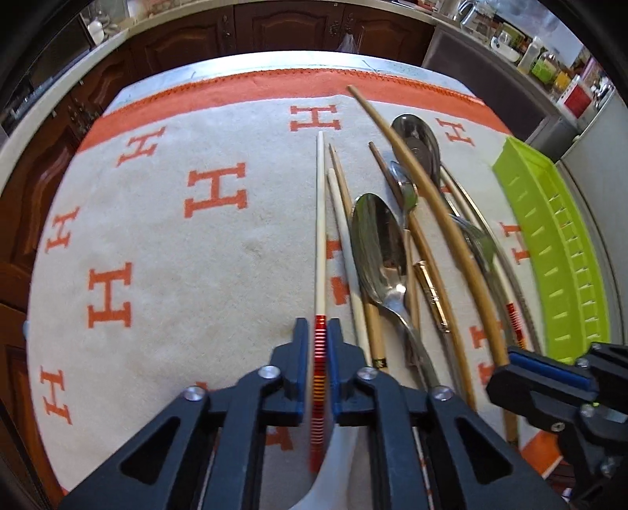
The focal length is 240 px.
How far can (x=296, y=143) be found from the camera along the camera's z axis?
179mm

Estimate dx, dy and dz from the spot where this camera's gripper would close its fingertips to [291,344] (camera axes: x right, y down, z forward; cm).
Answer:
(-0.9, -0.2, -3.3)

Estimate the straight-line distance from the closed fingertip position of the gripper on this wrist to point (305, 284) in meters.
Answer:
0.03

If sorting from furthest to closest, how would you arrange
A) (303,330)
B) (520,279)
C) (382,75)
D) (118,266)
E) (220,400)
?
(382,75)
(520,279)
(118,266)
(303,330)
(220,400)

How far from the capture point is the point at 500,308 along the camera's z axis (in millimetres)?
141

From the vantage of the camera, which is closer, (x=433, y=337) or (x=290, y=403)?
(x=290, y=403)

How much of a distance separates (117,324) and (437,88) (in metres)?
0.48

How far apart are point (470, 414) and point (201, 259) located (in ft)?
0.50

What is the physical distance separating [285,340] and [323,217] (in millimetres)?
80

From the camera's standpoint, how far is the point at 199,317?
0.12 meters

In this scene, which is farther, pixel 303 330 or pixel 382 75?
pixel 382 75

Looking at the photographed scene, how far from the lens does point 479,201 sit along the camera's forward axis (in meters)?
0.18

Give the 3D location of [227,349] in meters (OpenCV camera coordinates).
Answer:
(-0.046, 0.045, 0.120)

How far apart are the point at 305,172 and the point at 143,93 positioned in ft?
1.03

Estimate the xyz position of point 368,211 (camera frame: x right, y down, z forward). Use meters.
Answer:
(0.029, -0.029, 0.122)

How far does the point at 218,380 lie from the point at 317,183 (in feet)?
0.47

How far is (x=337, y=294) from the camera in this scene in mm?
137

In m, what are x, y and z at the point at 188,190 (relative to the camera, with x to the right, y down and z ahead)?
(-0.091, -0.056, 0.154)

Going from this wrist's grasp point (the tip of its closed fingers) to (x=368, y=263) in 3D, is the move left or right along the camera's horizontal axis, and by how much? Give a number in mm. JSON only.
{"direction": "right", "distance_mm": 29}

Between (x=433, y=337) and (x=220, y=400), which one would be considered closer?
(x=220, y=400)

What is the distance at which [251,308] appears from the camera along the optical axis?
13.0 centimetres

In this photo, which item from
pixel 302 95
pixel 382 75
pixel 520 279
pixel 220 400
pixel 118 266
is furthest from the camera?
pixel 382 75

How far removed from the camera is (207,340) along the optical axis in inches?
4.75

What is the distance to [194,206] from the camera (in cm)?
15.0

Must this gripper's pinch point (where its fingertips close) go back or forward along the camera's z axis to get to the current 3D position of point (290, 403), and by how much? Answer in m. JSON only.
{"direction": "back", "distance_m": 0.061}

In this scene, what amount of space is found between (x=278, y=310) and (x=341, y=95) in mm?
233

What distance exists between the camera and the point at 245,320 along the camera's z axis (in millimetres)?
127
